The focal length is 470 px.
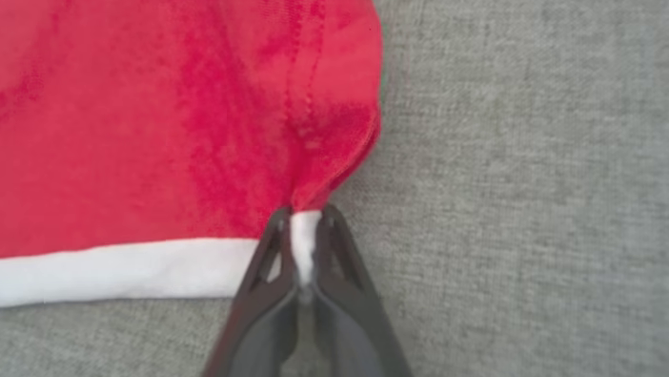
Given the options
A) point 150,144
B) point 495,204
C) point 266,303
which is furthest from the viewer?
point 150,144

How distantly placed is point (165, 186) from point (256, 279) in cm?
4.3

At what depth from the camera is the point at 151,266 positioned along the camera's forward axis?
0.103 m

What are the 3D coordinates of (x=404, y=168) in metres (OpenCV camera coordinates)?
(0.015, -0.004, 0.103)

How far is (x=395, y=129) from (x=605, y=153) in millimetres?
41

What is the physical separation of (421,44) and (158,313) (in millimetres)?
88

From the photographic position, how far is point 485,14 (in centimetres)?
11.6

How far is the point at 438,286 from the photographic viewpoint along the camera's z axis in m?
0.092

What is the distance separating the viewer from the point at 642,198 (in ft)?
0.299

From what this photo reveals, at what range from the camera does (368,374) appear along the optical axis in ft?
0.212

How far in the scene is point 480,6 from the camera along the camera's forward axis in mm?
117

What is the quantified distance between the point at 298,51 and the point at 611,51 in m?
0.067

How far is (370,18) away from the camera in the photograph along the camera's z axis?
0.107 metres

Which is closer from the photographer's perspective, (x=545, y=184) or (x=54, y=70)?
(x=545, y=184)

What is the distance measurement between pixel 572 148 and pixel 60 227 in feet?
0.389

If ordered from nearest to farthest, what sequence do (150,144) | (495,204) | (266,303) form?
1. (266,303)
2. (495,204)
3. (150,144)

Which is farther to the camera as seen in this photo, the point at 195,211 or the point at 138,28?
the point at 138,28

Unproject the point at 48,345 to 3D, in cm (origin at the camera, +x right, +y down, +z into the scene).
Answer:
(-6.8, 3.8, 10.6)

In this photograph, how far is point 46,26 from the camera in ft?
0.441

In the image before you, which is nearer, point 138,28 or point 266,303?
point 266,303

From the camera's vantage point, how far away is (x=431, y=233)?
9.6 centimetres

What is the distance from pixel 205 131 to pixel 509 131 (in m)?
0.070

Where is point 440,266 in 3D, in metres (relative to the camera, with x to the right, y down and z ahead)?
(0.020, 0.015, 0.094)
